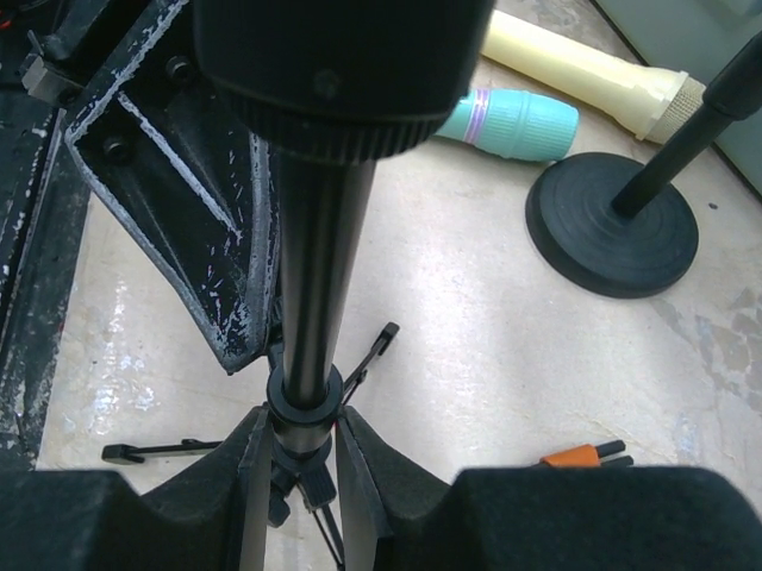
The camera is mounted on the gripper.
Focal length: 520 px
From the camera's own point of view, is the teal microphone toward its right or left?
right

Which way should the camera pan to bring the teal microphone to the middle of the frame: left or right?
right

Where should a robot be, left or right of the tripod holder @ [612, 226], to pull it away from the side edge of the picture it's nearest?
left

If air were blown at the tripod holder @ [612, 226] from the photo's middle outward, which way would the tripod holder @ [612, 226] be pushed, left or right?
right

